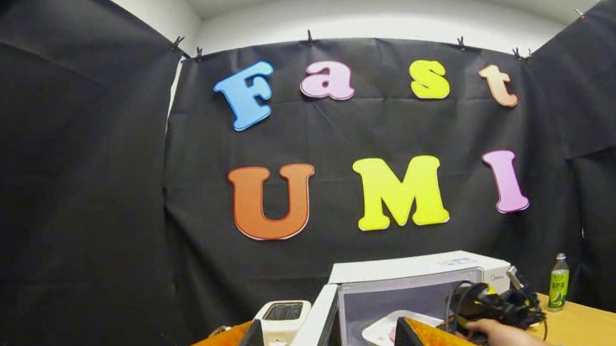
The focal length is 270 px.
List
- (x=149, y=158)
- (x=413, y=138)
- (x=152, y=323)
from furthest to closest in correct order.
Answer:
(x=413, y=138)
(x=149, y=158)
(x=152, y=323)

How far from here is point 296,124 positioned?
103.0 centimetres

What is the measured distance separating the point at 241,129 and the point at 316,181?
377mm

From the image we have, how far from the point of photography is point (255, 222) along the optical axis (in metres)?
0.890

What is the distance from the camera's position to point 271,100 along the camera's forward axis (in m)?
1.066

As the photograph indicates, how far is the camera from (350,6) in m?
1.468

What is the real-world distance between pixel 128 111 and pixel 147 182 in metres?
0.302

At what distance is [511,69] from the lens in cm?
105.7

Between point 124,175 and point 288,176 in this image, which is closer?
point 124,175

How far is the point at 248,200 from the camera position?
36.11 inches

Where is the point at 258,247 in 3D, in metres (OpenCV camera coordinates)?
(-0.172, 0.280, 0.864)

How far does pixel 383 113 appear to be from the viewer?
1.034m

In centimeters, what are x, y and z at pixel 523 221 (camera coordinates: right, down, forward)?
(85.6, 18.9, 80.0)

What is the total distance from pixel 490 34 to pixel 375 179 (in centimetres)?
138.9

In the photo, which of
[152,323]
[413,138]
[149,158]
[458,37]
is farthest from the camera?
[458,37]

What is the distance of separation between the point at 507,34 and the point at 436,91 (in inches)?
39.14

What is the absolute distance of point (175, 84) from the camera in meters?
1.052

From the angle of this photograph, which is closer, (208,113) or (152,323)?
(152,323)

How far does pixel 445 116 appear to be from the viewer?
101.6 centimetres

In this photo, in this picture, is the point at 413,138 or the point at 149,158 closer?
the point at 149,158

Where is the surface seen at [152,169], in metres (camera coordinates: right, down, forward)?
(-0.561, -0.033, 0.855)

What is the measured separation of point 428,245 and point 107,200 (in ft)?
3.563

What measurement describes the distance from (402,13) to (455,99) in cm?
82.2
